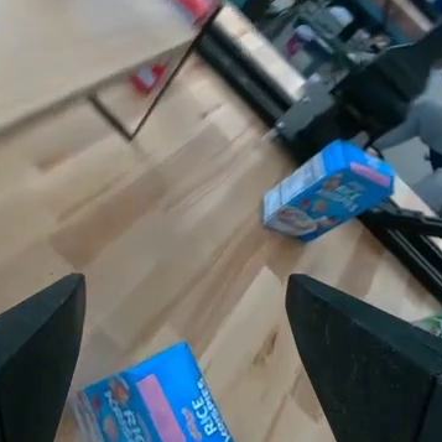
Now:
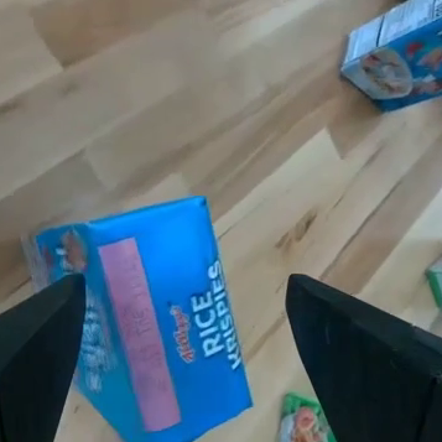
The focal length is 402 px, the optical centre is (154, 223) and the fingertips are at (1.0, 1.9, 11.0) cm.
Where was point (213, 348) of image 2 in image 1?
[211, 430]
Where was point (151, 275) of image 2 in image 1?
[168, 393]
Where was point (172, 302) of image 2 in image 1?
[181, 406]
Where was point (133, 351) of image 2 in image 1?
[165, 439]
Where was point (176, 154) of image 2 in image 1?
[165, 309]
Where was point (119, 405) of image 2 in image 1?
out of view
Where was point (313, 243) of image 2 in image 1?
[282, 355]
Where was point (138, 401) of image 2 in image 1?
out of view
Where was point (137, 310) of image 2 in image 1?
[163, 415]
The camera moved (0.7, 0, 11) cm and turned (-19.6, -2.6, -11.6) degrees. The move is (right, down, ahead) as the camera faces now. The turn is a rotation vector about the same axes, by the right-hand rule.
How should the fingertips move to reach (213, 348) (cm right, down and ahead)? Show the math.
In image 1: (211, 430)
Lens distortion: small
With the camera's turn undone = (211, 430) rotated by (19.6, 2.6, 11.6) degrees = (197, 286)
Parallax in y = 286 − 348 = -62 px
Pixels from centre = 286 − 223 = 63 px
Depth = (focal length × move down − pixels from centre × move ahead) / parallax = (402 × 0 − 63 × 11) / (-62) = (0 − 693) / (-62) = -693 / (-62) = 11.2 cm
Right of the camera = (x − centre x) × depth / focal length = (213 − 154) × 11.2 / 402 = 1.6 cm
Down from the camera = (y − centre y) × depth / focal length = (348 − 223) × 11.2 / 402 = 3.5 cm
From the fingertips = (right, down, depth) − fingertips = (1.6, 3.5, 11.2) − (1.0, 1.9, 11.0) = (0.6, 1.6, 0.2) cm
Would closing now pinch that exact spot? maybe
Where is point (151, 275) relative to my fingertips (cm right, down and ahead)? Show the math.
In image 1: (168, 393)
Lens distortion: small, but the point shifts too little to triangulate reliably
Depth ≈ 11.3 cm
Right of the camera = (x − centre x) × depth / focal length = (151 − 154) × 11.3 / 402 = -0.1 cm
Down from the camera = (y − centre y) × depth / focal length = (275 − 223) × 11.3 / 402 = 1.5 cm
From the fingertips = (right, down, depth) − fingertips = (-0.1, 1.5, 11.3) − (1.0, 1.9, 11.0) = (-1.1, -0.4, 0.3) cm
Would closing now pinch that exact spot? yes
